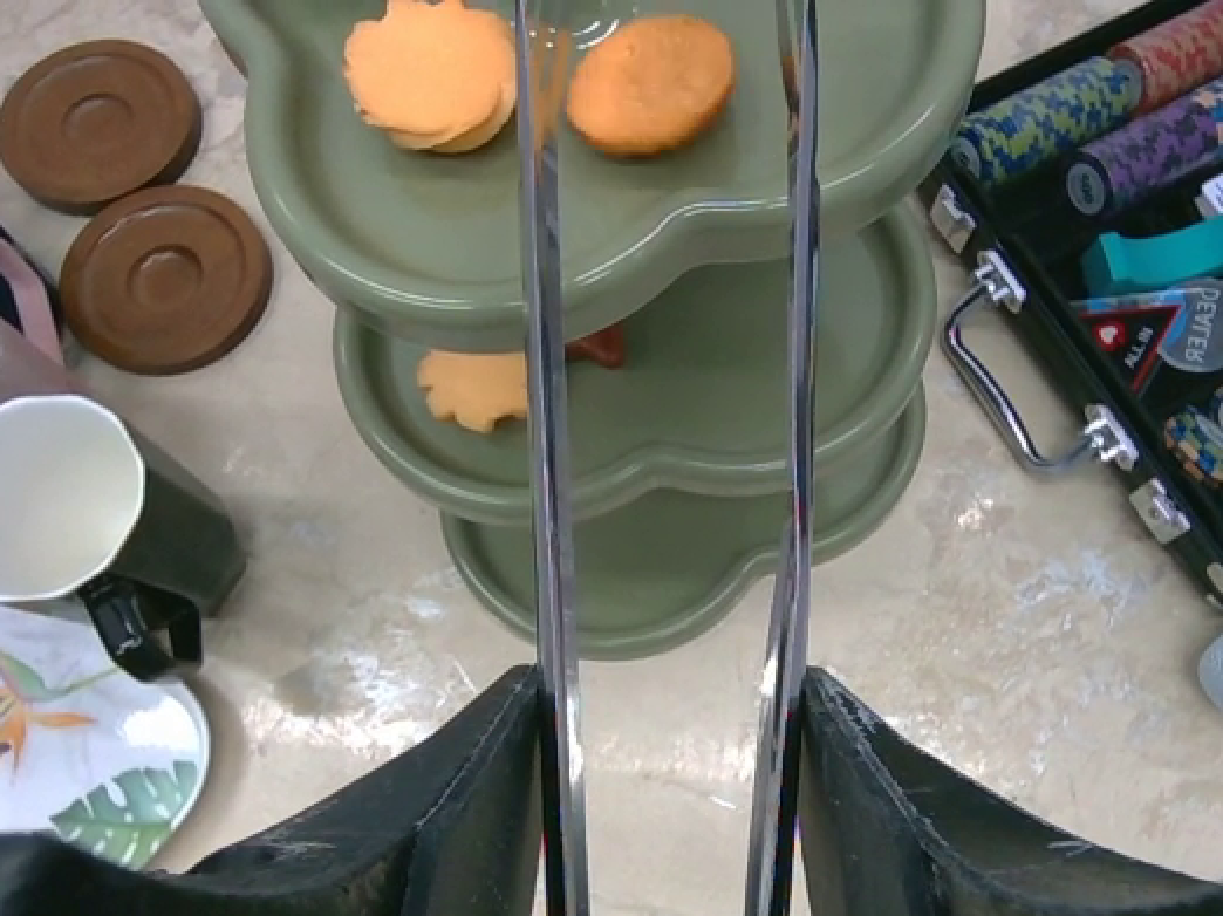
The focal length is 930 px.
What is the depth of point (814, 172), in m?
0.208
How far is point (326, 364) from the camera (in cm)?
48.1
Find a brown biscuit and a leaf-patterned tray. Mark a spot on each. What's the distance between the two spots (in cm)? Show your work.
Brown biscuit: pixel (652, 83), depth ≈ 21.6 cm
Leaf-patterned tray: pixel (33, 736), depth ≈ 42.7 cm
Gap in the image plane ≈ 35.3 cm
Depth gap = 42.7 - 21.6 = 21.1 cm
Straight-line distance = √(gap in the image plane² + depth gap²) = √(35.3² + 21.1²) = 41.1 cm
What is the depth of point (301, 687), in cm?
43.9
